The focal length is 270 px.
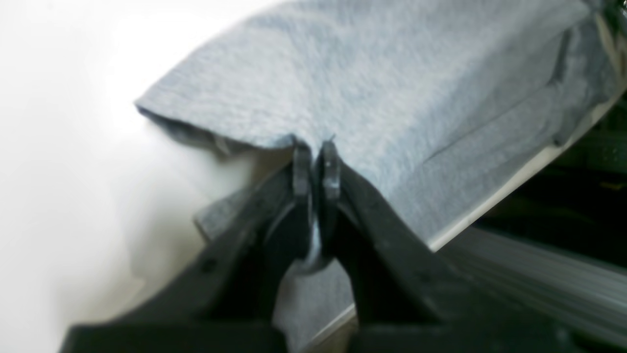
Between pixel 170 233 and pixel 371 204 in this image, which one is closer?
pixel 371 204

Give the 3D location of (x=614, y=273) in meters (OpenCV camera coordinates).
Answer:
(0.344, 0.109, 0.301)

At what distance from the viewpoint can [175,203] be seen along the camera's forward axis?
173 mm

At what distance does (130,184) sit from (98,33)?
0.085 meters

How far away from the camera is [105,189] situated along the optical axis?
0.508 feet

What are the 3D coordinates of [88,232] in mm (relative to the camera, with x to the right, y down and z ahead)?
(-135, 31, 154)

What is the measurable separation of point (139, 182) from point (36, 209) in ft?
0.166

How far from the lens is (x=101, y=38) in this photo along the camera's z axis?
146 millimetres

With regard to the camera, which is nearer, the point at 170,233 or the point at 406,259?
the point at 406,259

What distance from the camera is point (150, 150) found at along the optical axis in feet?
0.535

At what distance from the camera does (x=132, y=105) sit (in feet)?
0.513

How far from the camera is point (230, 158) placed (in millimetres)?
184

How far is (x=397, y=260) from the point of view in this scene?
0.062 m

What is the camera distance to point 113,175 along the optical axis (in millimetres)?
156

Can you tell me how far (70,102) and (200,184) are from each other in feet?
0.264

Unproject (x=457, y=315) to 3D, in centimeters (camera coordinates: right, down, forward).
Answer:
(2.5, 2.5, 4.8)

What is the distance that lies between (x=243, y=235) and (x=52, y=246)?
5.91 inches

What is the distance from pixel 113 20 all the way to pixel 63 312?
0.170 metres

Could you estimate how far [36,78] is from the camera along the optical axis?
0.444 ft
